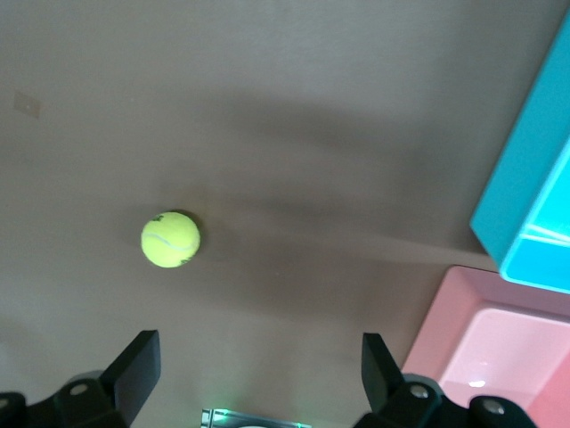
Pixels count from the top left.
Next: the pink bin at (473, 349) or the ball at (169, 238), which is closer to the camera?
the ball

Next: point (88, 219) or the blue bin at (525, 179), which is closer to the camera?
the blue bin at (525, 179)

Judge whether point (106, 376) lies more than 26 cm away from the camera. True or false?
false

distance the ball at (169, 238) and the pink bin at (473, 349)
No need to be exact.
46 cm

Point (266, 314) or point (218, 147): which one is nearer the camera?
point (218, 147)

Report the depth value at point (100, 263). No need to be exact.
49 cm

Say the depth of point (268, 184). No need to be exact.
42 cm

